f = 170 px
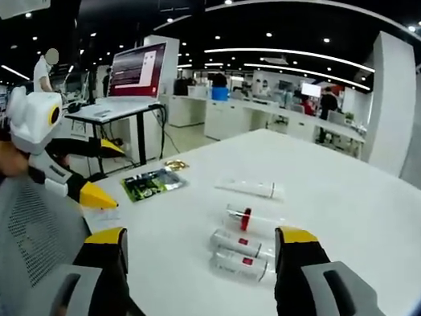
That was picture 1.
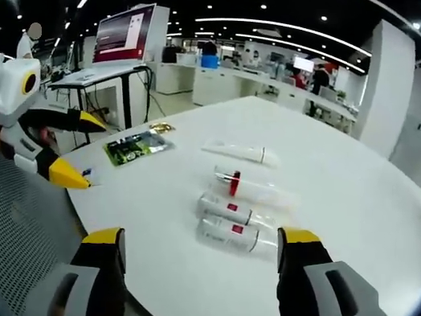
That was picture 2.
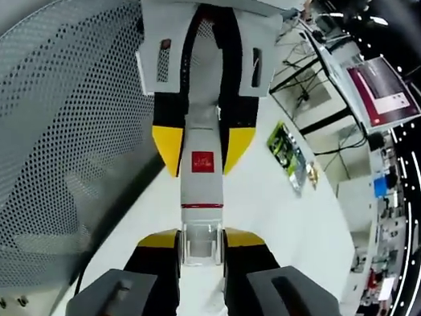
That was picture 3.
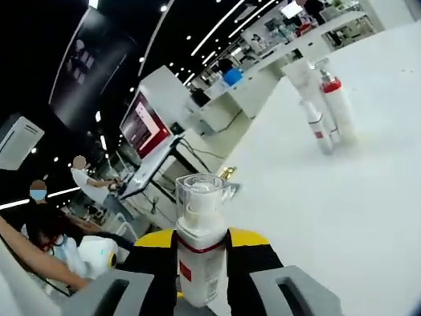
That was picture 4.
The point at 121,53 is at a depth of 0.47 m.
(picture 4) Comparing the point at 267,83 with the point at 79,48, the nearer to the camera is the point at 79,48.
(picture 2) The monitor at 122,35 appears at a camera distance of 0.46 m.
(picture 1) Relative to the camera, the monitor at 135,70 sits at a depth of 0.59 m.
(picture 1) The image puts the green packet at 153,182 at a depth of 0.43 m.
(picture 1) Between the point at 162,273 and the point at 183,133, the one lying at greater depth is the point at 183,133.
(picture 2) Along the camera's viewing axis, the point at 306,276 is 0.05 m out.
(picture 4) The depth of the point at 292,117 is 0.51 m.
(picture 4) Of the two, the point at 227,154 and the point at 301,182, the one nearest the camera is the point at 301,182.
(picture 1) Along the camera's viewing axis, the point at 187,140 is 3.05 m out.
